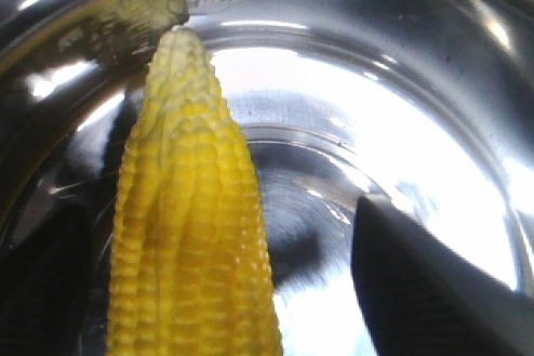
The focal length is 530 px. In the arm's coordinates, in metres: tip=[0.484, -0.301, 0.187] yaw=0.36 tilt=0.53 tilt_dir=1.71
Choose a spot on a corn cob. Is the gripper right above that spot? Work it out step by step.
Corn cob: pixel (194, 319)
Going straight down, the gripper lands at: (215, 230)
Error right in the picture ~ -0.006 m
Error up in the picture ~ -0.020 m
Picture right, in the arm's axes = (cos(yaw), sin(yaw)) = (cos(0.36), sin(0.36)) = (0.936, 0.352)
Picture up, in the arm's axes = (-sin(yaw), cos(yaw)) = (-0.352, 0.936)
Move = error right * picture right + error up * picture up = -0.006 * (0.936, 0.352) + (-0.020) * (-0.352, 0.936) = (0.001, -0.021) m
Target = tip + move = (0.484, -0.301) + (0.001, -0.021) = (0.485, -0.322) m
Length of the move = sqrt(0.001**2 + (-0.021)**2) = 0.021 m
Lined up (within 0.02 m)? 0.021 >= 0.02, so no
